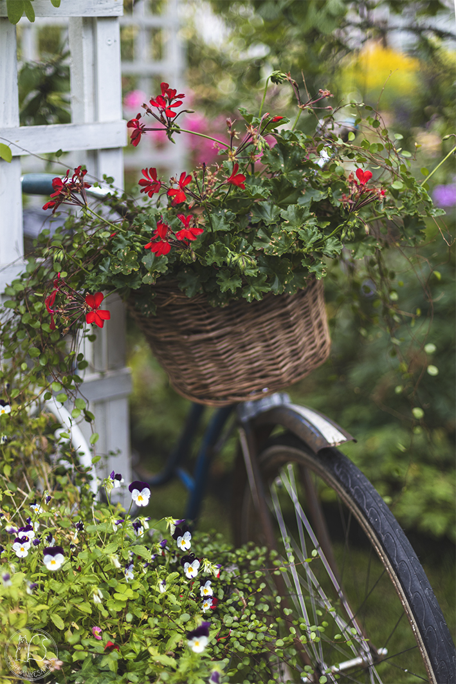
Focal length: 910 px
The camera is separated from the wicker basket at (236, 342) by 1.461 metres.
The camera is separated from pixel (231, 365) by 1.476 metres.
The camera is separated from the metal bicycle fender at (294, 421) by 1.613 metres.
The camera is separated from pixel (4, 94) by 1.487 metres.
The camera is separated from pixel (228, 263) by 1.337 metres.
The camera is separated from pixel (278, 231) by 1.362 metres.
